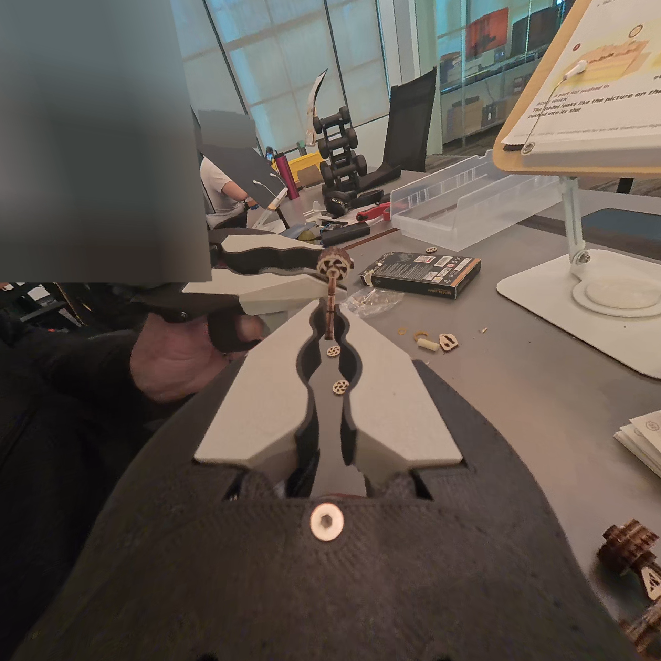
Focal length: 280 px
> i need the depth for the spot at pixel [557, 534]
5.2 cm
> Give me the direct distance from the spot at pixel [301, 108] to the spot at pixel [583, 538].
543.2 cm
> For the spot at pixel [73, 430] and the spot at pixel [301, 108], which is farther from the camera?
the spot at pixel [301, 108]
